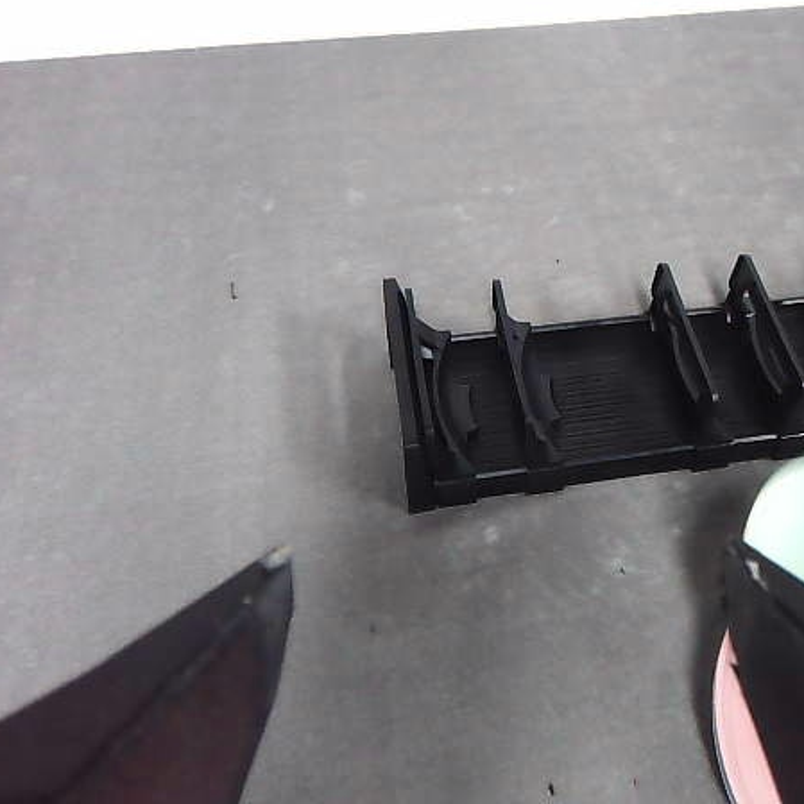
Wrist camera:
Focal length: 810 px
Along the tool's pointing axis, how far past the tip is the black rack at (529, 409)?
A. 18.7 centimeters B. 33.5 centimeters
B.
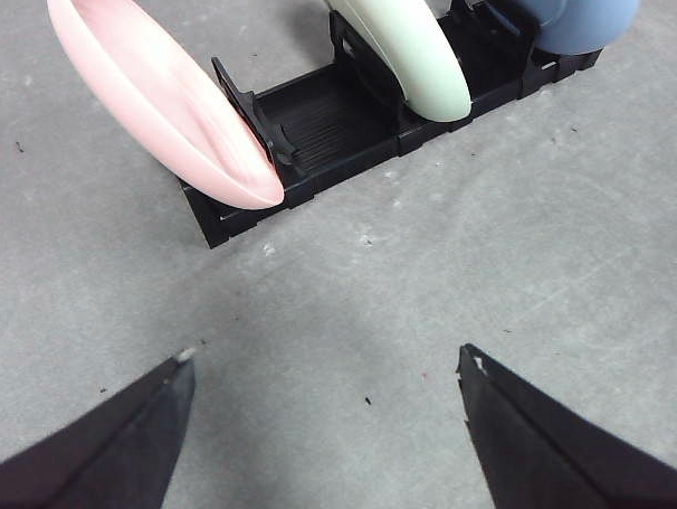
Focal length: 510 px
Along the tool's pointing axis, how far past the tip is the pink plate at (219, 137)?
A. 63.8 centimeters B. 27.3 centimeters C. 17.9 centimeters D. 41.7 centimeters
B.
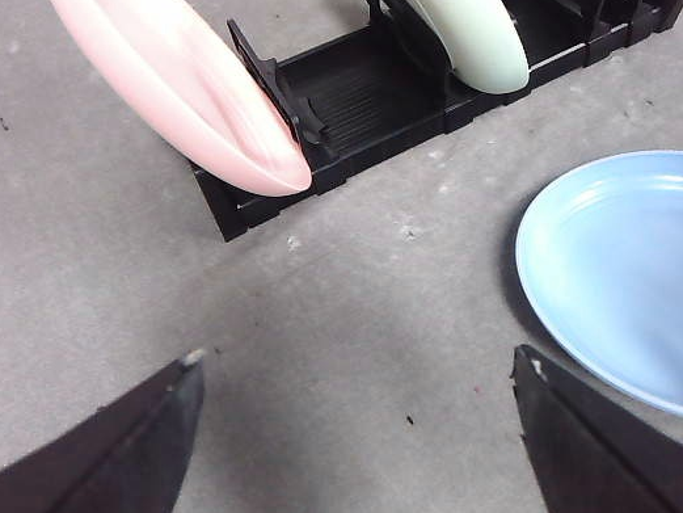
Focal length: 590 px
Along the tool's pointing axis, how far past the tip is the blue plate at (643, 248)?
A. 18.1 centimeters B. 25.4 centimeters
B.
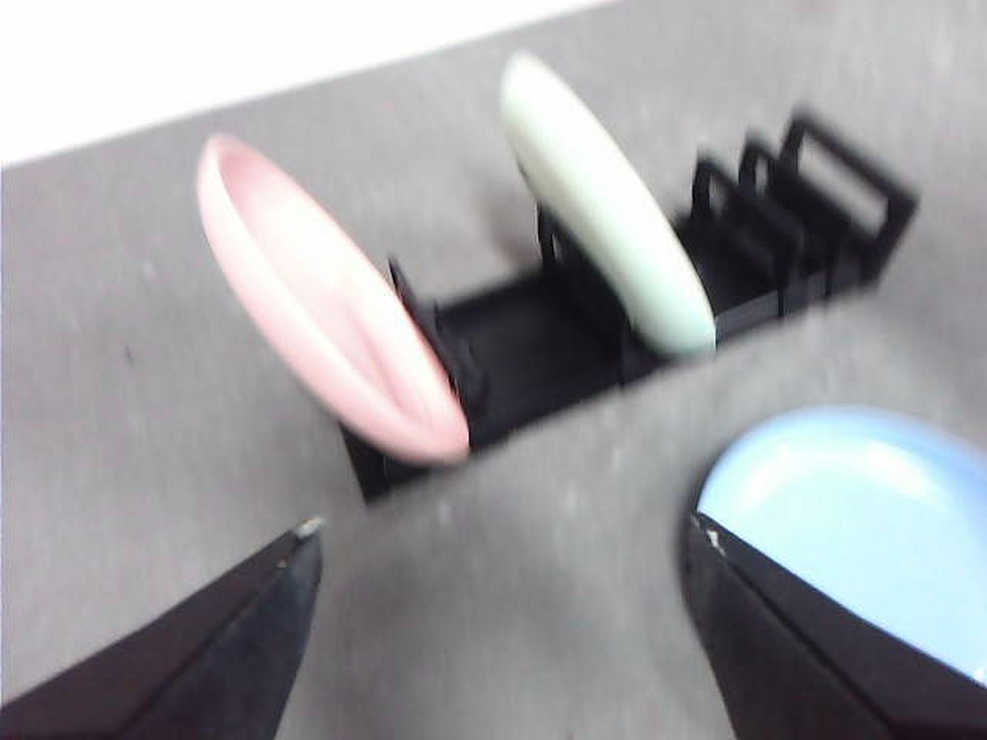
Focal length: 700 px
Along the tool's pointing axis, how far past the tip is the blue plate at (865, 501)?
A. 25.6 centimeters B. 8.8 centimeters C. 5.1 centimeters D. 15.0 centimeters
A.
